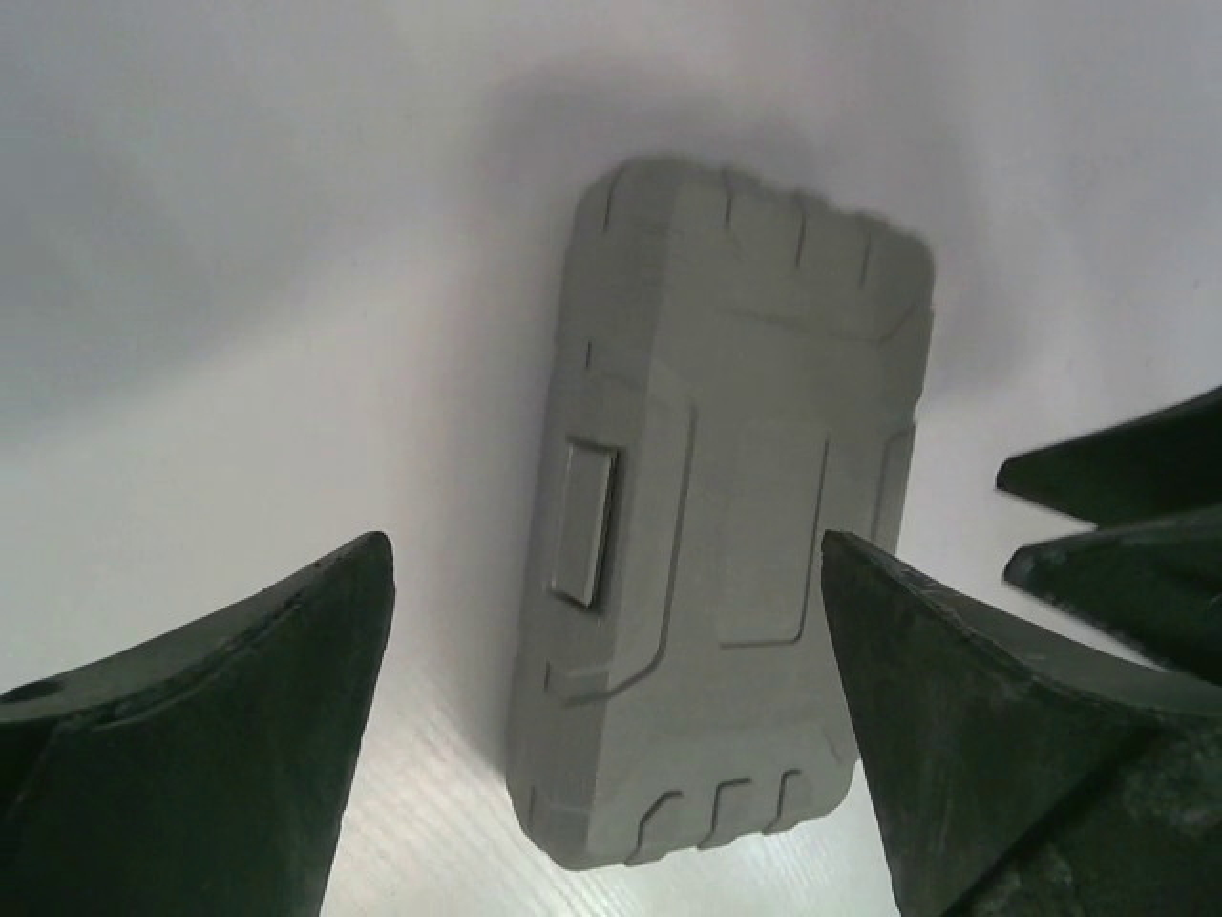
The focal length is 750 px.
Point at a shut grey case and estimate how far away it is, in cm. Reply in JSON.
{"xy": [736, 478], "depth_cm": 20.8}
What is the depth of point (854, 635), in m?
0.128
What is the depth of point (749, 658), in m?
0.220
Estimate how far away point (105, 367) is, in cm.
17.3
